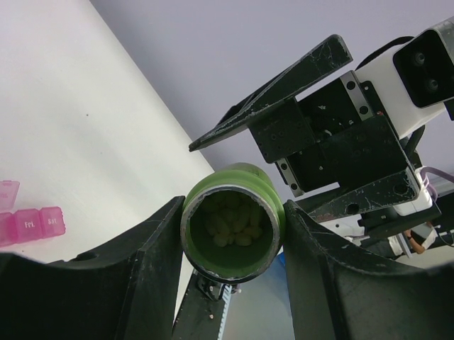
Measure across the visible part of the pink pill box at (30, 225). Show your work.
True size ≈ 3.9 cm
Endpoints: (28, 209), (33, 240)
Size in the image = sqrt((33 - 28)^2 + (240 - 209)^2) = 31 px
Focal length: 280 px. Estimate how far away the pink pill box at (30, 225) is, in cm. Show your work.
Depth = focal length * true size / size in the image = 280 * 3.9 / 31 = 35.2 cm
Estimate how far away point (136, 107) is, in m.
0.643
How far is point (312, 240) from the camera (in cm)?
8.9
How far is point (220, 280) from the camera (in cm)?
11.9
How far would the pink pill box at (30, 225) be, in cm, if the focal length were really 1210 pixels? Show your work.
Depth = focal length * true size / size in the image = 1210 * 3.9 / 31 = 152.2 cm
